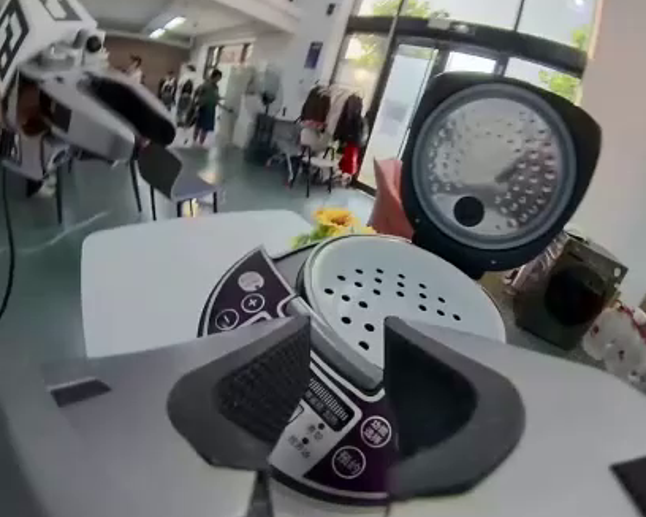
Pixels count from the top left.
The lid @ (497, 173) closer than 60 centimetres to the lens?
Yes
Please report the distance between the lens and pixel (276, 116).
Depth: 398.9 centimetres.
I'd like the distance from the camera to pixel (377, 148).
325.3 centimetres.
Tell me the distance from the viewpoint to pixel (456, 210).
The depth is 32.9 centimetres.
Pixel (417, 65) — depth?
About 241.3 centimetres.
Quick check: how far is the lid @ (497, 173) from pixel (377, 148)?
Estimated: 339.5 centimetres.
